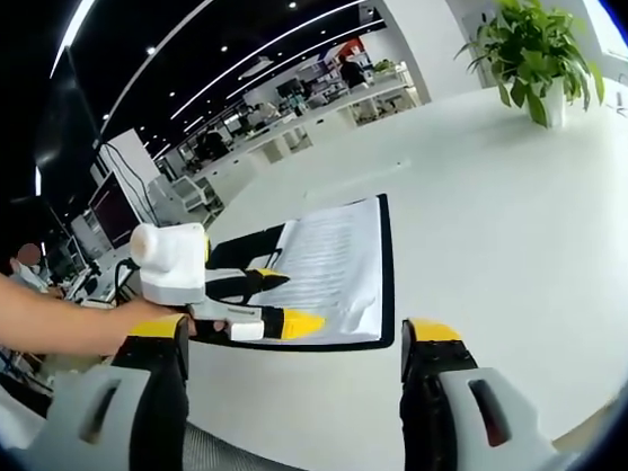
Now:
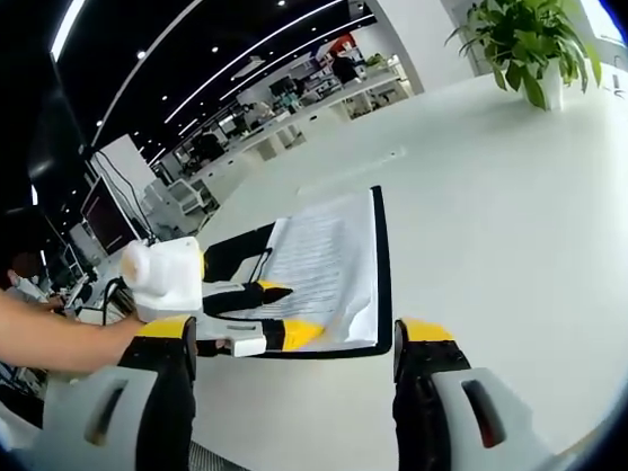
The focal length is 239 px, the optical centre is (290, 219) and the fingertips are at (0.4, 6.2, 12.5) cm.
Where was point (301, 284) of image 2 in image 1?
[308, 281]
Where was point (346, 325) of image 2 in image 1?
[351, 320]
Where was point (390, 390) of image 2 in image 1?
[397, 388]
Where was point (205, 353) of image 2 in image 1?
[203, 338]
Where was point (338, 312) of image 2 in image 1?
[344, 308]
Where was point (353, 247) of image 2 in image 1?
[359, 249]
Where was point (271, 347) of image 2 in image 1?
[270, 334]
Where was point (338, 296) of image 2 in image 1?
[344, 293]
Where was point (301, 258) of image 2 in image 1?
[309, 257]
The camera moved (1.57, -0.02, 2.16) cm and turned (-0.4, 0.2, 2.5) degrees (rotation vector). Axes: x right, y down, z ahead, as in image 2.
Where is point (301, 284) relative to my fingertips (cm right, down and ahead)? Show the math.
In image 1: (308, 281)
Lens distortion: small
Corrected for the turn = (308, 281) rotated by (0.4, -0.2, -2.5) degrees = (310, 278)
Parallax in x = 310 - 301 = 9 px, too small to triangulate
Depth ~ 31.3 cm
Right of the camera ~ 1.5 cm
Down from the camera ~ 8.8 cm
Offset = (right, down, depth) - fingertips = (1.5, 8.8, 31.3) - (0.4, 6.2, 12.5) = (1.1, 2.6, 18.8) cm
Between the fingers? no
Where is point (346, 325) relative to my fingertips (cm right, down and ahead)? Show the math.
In image 1: (351, 320)
Lens distortion: small
Corrected for the turn = (351, 320) rotated by (0.4, -0.2, -2.5) degrees = (354, 315)
Parallax in y = 315 - 325 = -10 px
Pixels from centre = 315 - 219 = 96 px
Depth = (focal length * move down - pixels from centre * move ahead) / parallax = (239 * (-0.02) - 96 * 2.16) / (-10) = (-4.78 - 207.36) / (-10) = -212.14 / (-10) = 21.2 cm
Right of the camera ~ 5.4 cm
Down from the camera ~ 10.4 cm
Offset = (right, down, depth) - fingertips = (5.4, 10.4, 21.2) - (0.4, 6.2, 12.5) = (5.0, 4.2, 8.7) cm
Between the fingers? no
